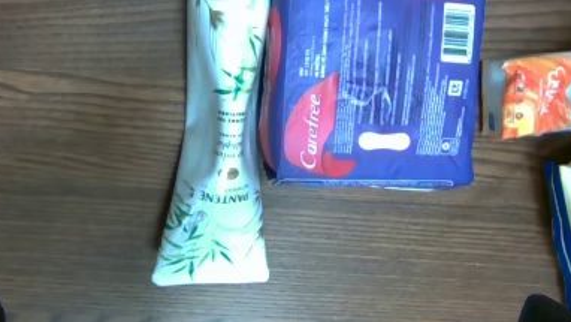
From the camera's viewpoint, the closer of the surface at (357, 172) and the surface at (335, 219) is the surface at (357, 172).
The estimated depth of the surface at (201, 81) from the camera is 11.1 in.
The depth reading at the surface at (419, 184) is 11.5 in.
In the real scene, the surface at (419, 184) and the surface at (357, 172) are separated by 1.6 in, point to point.
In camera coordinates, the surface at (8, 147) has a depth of 11.8 in.
